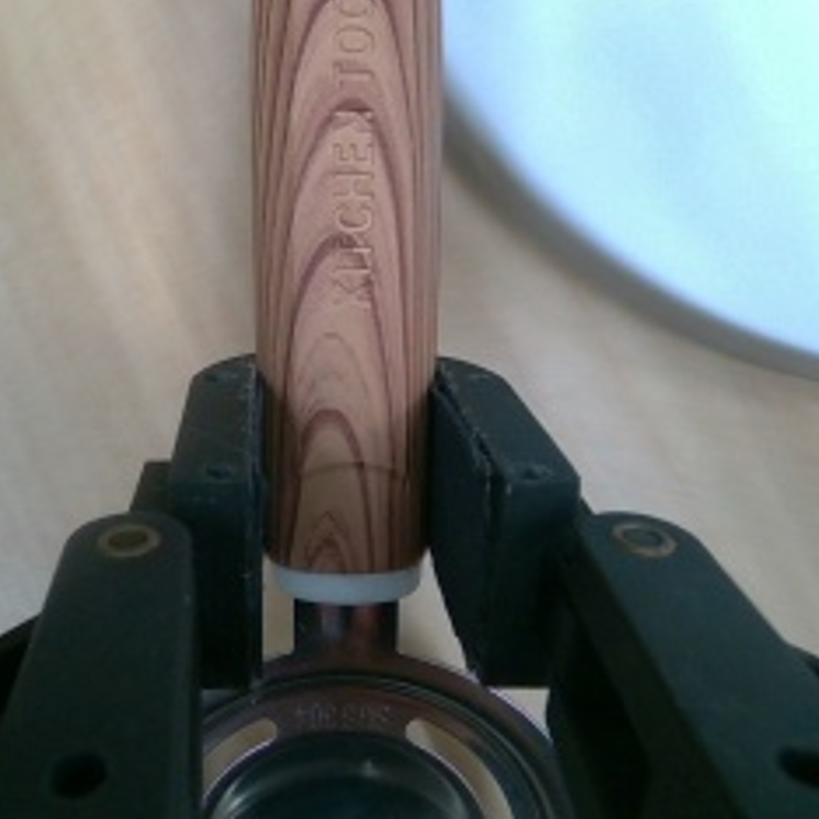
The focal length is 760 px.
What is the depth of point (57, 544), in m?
0.127
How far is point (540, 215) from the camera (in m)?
0.126
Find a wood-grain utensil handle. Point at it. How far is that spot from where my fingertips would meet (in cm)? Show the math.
Where the fingertips would meet: pixel (359, 443), depth ≈ 11.2 cm
Wood-grain utensil handle: pixel (341, 243), depth ≈ 8.8 cm
Forward = object depth - fingertip depth = 8.8 - 11.2 = -2.4 cm
Right of the fingertips ≈ -0.4 cm
Down from the fingertips ≈ -2.5 cm
Straight-line distance = √(forward² + right² + down²) = √((-2.4)² + (-0.4)² + (-2.5)²) = 3.5 cm
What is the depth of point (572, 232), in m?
0.124
